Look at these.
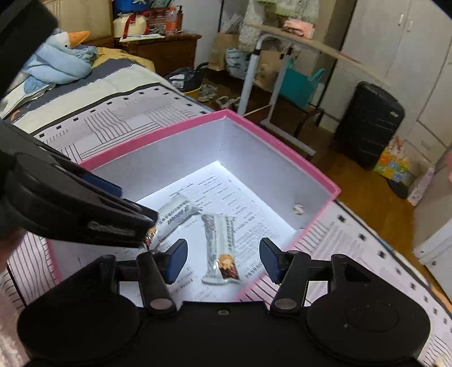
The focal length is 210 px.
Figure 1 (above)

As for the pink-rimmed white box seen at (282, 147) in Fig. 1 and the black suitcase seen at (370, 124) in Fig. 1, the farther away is the black suitcase.
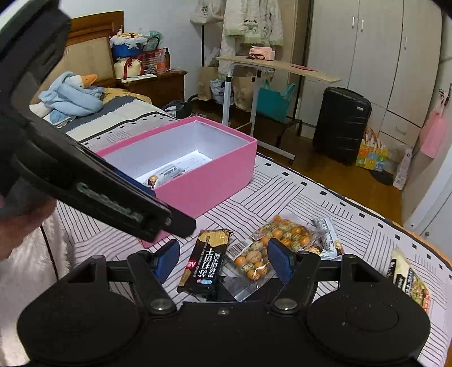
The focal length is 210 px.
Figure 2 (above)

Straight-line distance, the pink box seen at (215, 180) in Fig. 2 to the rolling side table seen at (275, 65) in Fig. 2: 29.7 in.
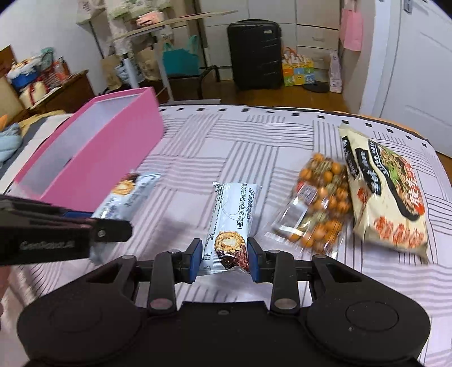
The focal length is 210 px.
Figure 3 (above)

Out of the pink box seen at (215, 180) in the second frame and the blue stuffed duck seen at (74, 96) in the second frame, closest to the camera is the pink box.
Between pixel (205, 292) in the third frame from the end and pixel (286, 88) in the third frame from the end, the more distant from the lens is pixel (286, 88) in the third frame from the end.
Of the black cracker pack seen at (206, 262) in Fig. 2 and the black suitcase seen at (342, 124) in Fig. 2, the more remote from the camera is the black suitcase.
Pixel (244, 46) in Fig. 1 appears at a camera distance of 41.4 in.
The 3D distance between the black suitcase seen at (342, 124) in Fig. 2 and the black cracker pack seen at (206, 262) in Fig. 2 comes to 56.6 in.
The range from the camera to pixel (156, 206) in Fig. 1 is 12.0 in.
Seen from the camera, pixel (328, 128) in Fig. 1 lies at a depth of 56.7 in.
